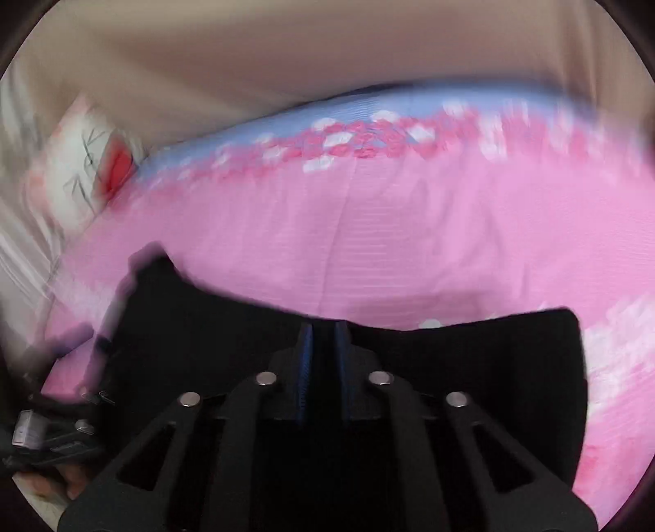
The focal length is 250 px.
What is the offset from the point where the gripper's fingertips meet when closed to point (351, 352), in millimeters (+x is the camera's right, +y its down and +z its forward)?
(8, -3, -35)

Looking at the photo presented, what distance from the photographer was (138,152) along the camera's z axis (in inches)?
20.73

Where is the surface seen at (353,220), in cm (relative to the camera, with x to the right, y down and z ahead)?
(2.2, -4.0, 21.2)

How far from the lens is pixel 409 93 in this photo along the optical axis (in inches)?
12.28

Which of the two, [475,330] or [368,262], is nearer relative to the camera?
[475,330]

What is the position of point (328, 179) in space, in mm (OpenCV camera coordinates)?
(0, -95, 261)

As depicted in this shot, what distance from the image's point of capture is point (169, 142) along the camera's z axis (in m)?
0.473

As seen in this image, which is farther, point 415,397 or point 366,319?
point 366,319

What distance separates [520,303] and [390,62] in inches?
12.87

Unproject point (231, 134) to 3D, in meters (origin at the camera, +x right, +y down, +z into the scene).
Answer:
(-0.206, -0.281, 0.450)

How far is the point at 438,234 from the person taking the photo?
17.6 centimetres

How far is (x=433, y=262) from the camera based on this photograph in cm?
16.5

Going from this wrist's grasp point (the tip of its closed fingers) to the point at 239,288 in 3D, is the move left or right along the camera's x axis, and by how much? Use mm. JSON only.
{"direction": "left", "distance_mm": 77}

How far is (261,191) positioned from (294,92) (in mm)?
191

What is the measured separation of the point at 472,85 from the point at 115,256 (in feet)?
2.332

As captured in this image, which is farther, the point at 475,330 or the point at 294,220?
the point at 294,220

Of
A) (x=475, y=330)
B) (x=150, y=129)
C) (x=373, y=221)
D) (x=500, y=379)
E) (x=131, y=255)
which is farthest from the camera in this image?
(x=150, y=129)

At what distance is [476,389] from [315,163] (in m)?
0.281

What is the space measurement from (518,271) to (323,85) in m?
0.356

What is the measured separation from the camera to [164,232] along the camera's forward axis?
0.332m

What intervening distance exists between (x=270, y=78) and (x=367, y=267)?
330mm

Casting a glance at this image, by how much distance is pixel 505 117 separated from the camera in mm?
224

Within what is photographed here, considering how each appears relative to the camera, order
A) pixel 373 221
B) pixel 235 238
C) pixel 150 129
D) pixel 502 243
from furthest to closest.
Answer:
pixel 150 129 > pixel 235 238 > pixel 373 221 > pixel 502 243

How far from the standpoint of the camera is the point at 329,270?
0.620 feet

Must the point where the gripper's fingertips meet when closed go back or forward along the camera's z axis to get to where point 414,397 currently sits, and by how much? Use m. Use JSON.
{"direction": "back", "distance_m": 0.063}

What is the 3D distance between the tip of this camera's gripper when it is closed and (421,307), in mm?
61

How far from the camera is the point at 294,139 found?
1.145ft
